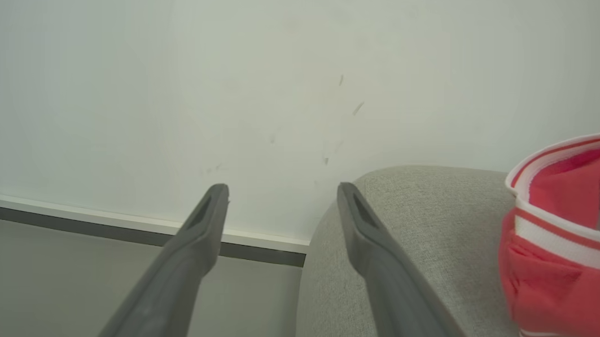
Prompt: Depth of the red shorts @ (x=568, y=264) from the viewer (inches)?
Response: 4.3 inches

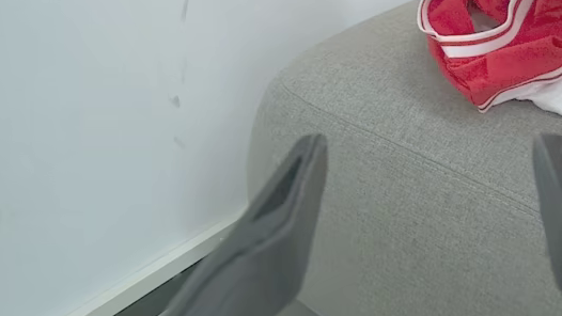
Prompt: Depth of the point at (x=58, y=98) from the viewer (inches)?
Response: 20.2 inches

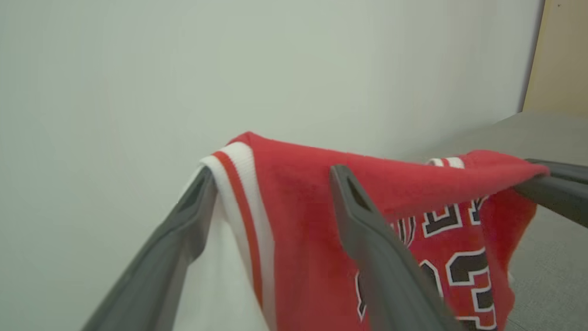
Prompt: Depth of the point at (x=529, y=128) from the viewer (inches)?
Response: 34.1 inches

